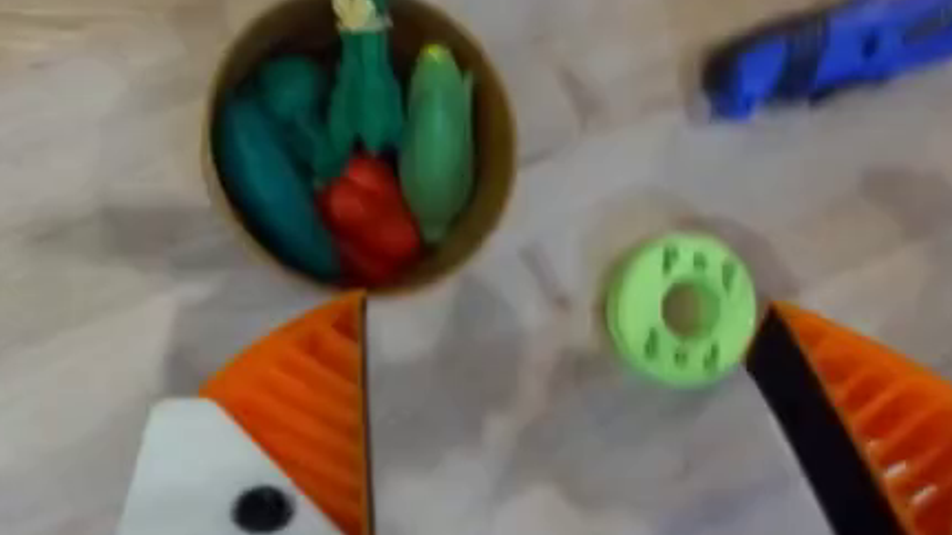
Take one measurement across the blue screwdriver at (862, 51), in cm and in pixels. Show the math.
Real span ≈ 5.8 cm
Opposite edges: (846, 1), (874, 85)
Span in the image = √((874 − 846)² + (85 − 1)²) = 89 px
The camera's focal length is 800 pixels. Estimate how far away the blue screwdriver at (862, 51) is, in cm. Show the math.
Distance from the camera = focal length × real span ÷ span in the image = 800 × 5.8 ÷ 89 = 52.1 cm
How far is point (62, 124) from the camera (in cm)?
42.9
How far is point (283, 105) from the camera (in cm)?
38.7
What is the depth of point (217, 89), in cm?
36.6
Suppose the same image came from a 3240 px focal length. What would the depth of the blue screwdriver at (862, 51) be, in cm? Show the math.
Distance from the camera = focal length × real span ÷ span in the image = 3240 × 5.8 ÷ 89 = 211.1 cm
